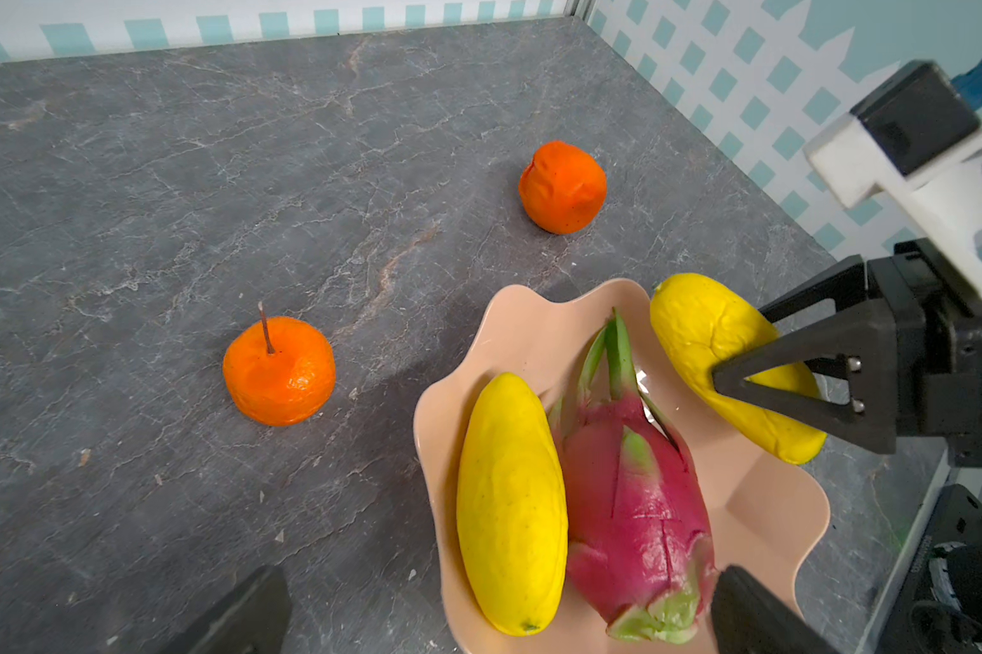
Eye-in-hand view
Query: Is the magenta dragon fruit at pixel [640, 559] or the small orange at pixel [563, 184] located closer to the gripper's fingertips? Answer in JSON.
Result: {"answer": "magenta dragon fruit"}
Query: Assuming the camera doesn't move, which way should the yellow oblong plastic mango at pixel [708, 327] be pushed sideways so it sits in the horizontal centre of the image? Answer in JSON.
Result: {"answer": "left"}
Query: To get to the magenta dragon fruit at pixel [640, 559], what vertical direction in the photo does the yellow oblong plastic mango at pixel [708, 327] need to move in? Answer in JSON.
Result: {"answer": "down"}
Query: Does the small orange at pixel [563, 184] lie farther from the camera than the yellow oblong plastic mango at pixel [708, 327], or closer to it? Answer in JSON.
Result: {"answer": "farther"}
